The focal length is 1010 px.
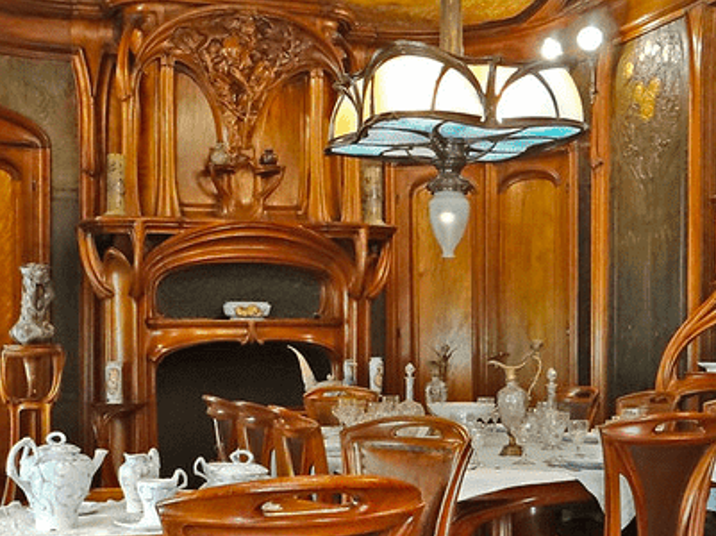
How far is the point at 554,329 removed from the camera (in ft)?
24.0

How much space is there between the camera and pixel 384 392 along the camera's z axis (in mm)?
7525

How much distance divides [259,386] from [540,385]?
2.14 metres

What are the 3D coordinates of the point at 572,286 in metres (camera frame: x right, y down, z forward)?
(1.51, 0.14, 7.13)

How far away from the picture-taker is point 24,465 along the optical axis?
2.22 metres

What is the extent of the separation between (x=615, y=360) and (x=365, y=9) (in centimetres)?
306

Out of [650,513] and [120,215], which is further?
[120,215]

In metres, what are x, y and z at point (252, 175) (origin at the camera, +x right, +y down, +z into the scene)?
(-0.74, -0.64, 7.08)

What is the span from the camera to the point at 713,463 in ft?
9.68

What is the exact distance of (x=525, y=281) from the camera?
754 centimetres

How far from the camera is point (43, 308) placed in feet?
20.7

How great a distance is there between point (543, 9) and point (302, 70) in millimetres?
1767

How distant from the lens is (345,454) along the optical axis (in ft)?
9.39

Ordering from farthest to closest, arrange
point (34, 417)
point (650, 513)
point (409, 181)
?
point (409, 181) > point (34, 417) > point (650, 513)

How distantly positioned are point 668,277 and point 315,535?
495cm

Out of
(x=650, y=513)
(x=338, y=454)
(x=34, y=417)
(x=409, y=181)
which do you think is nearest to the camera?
(x=650, y=513)

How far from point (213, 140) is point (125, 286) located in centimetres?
124

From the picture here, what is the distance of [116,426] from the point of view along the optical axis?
643cm

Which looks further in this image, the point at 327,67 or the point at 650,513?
the point at 327,67

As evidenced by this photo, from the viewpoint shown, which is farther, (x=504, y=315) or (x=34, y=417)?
(x=504, y=315)

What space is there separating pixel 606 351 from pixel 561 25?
239 cm

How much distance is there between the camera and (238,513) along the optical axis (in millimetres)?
1596

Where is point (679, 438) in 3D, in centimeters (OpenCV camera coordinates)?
(91, 48, 284)
